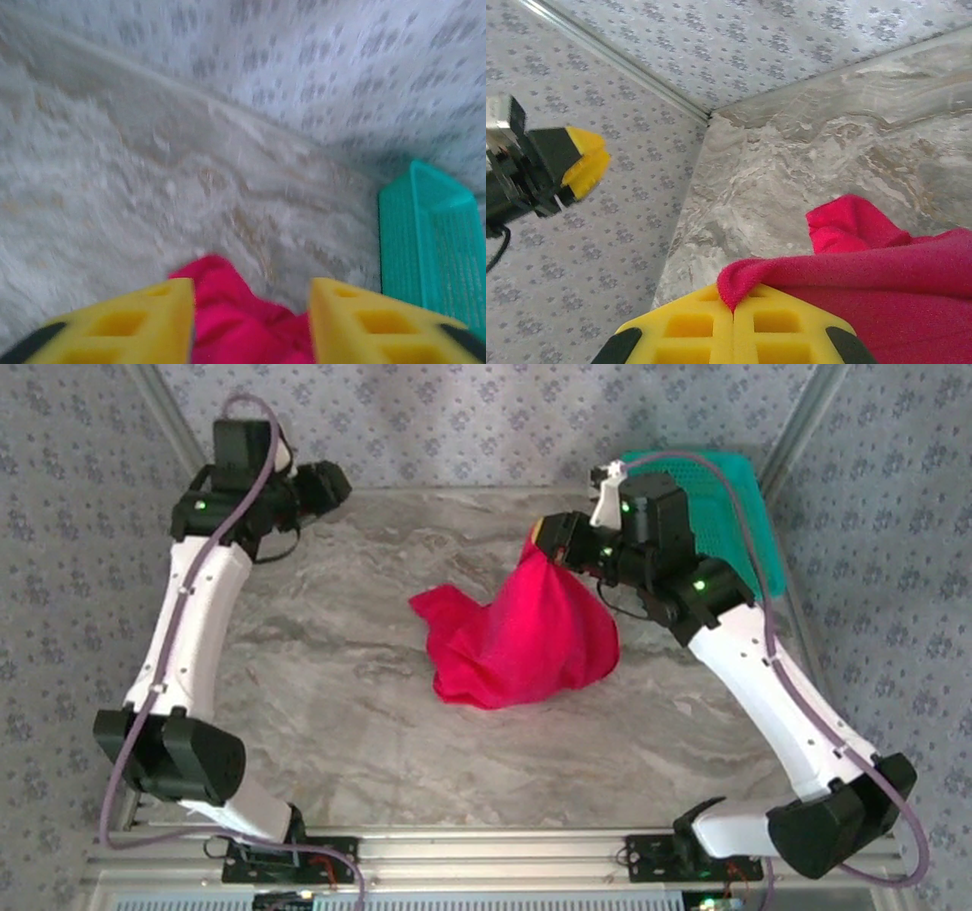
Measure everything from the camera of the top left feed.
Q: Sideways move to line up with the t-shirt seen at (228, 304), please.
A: That's 2.6 cm left.
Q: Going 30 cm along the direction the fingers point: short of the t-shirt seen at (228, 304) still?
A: nope
